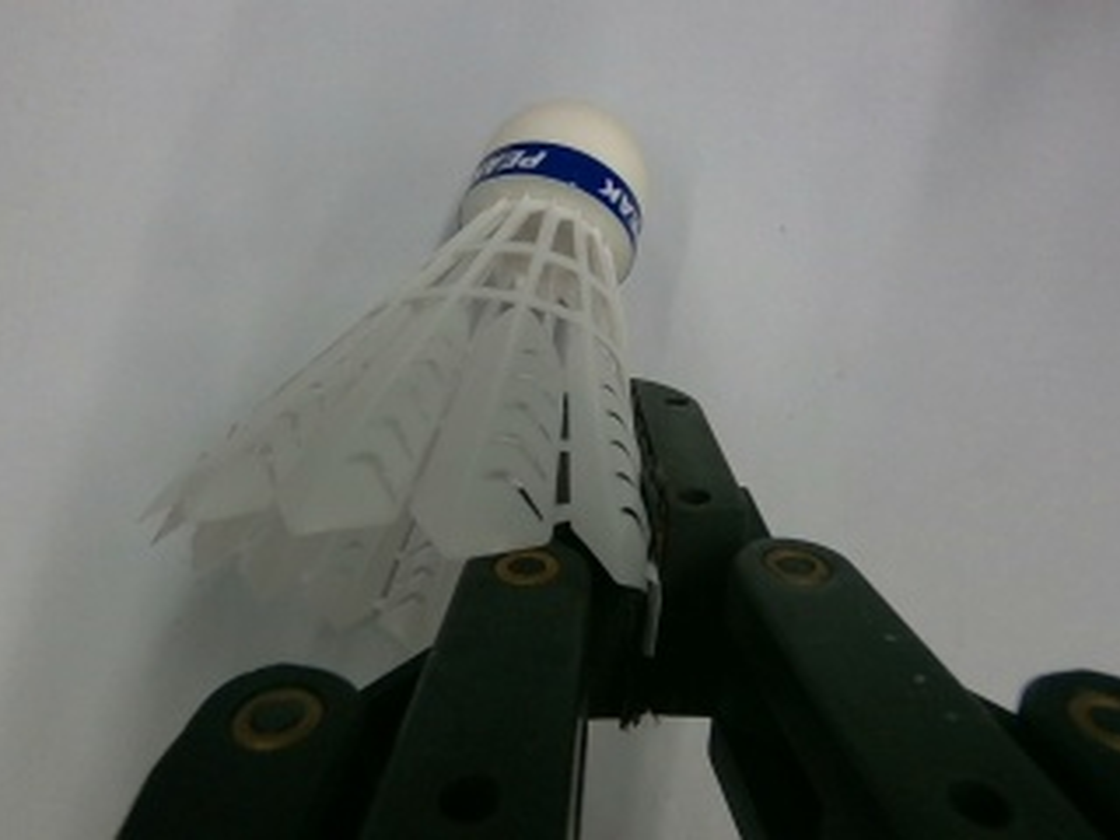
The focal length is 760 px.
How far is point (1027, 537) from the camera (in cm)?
11.6
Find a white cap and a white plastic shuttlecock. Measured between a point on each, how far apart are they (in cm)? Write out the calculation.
White cap: at (565, 155), depth ≈ 8.8 cm
White plastic shuttlecock: at (446, 442), depth ≈ 8.1 cm
Difference in the image plane ≈ 3.5 cm
Depth difference = 8.8 - 8.1 = 0.7 cm
Total distance = √(difference in the image plane² + depth difference²) = √(3.5² + 0.7²) = 3.6 cm
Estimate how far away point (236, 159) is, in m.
0.133
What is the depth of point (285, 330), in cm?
12.6
